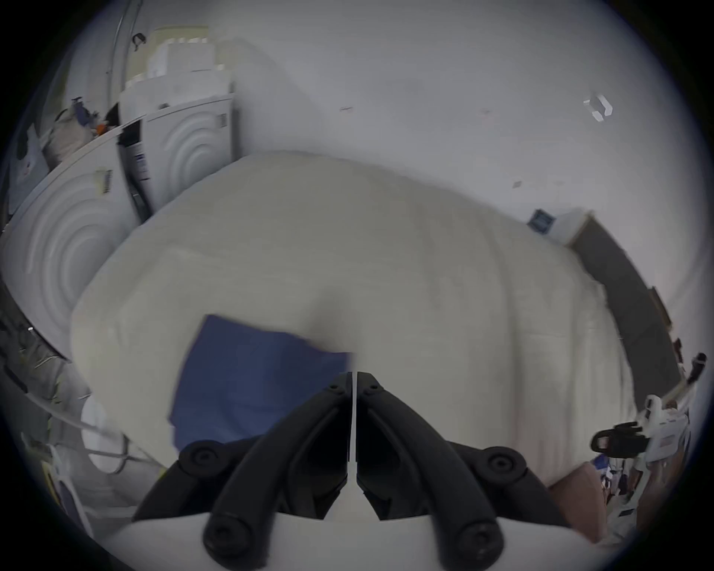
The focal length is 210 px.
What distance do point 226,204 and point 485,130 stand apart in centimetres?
113.0

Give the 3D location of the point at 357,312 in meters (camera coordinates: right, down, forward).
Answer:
(0.000, 0.043, 0.350)

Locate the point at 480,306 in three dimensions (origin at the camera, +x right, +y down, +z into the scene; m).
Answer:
(0.271, 0.045, 0.412)

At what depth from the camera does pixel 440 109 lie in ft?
2.269

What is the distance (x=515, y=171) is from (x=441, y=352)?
1106mm

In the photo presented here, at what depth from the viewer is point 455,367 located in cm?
31.4

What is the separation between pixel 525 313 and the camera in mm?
431

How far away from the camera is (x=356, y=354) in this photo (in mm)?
304

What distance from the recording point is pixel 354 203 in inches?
23.06

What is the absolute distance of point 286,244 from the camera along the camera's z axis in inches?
16.58

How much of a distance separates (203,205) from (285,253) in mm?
351

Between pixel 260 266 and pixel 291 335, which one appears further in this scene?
pixel 260 266

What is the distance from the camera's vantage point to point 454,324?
36.9cm

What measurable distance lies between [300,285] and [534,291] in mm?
659

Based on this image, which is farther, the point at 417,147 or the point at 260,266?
the point at 417,147

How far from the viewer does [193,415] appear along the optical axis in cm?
17.9

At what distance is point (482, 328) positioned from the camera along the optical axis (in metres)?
0.377

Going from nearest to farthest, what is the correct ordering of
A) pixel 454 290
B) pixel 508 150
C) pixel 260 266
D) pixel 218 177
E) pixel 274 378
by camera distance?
pixel 274 378, pixel 260 266, pixel 454 290, pixel 218 177, pixel 508 150

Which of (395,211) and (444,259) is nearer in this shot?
(444,259)

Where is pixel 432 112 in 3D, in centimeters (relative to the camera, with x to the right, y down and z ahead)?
(34.6, -80.4, 71.1)

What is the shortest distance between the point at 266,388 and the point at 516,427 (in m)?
0.421

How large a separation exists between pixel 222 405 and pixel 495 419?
412mm

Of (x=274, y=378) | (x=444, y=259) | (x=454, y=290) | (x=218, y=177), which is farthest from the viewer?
(x=218, y=177)
